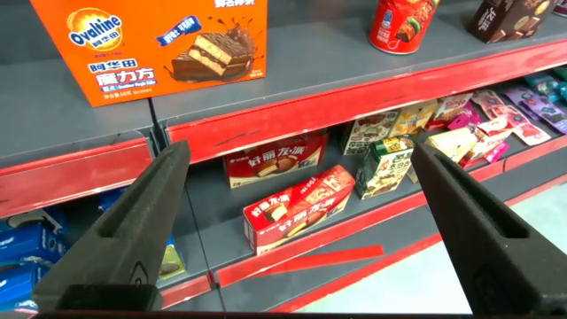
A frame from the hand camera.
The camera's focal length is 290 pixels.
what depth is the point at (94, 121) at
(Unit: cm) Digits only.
27.6
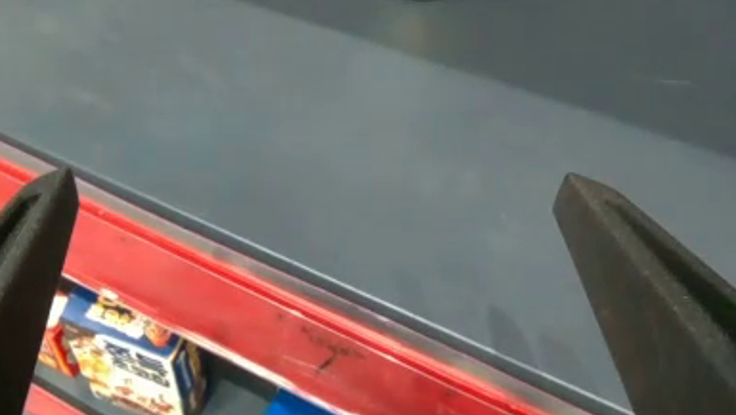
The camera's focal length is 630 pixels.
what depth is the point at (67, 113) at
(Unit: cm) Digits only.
27.6
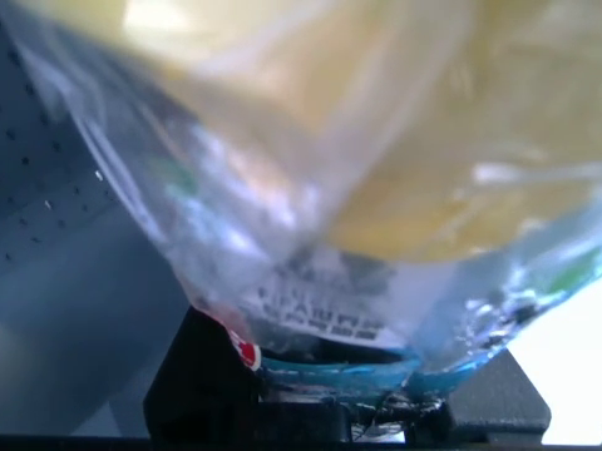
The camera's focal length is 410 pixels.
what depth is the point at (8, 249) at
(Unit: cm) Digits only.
33.1
